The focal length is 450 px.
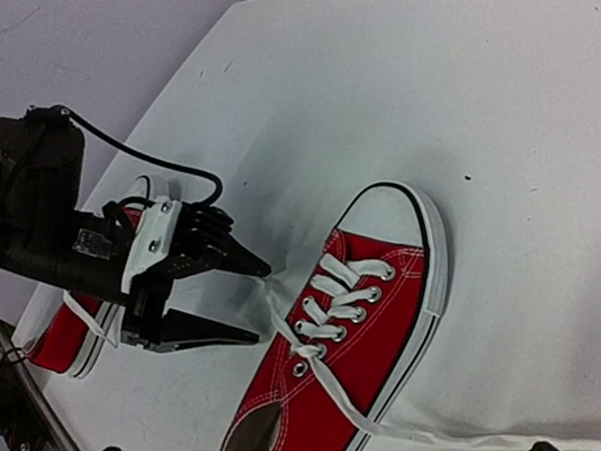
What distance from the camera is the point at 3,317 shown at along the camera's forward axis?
614mm

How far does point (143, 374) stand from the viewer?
39.7 cm

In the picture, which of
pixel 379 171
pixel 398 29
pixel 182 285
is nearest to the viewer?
pixel 379 171

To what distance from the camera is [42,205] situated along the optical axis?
10.12 inches

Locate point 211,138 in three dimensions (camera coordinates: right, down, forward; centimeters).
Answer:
(-11.1, -10.8, 54.7)

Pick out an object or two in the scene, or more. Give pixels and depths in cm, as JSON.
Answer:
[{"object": "shoe", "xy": [338, 365], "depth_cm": 24.5}]

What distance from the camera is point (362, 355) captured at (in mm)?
247

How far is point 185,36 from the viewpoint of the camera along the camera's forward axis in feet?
2.50

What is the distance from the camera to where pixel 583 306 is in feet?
0.76

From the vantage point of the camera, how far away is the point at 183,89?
67.6 cm

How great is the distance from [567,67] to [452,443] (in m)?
0.31

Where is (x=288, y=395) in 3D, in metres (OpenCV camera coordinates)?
(-0.007, 0.094, 0.240)

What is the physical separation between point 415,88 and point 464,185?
0.428 feet

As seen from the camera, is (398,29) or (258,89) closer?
(398,29)

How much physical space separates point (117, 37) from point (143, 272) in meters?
0.56

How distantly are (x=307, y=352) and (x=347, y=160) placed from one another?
20.2cm

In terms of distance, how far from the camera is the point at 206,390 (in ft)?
1.15

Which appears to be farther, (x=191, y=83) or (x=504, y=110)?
(x=191, y=83)
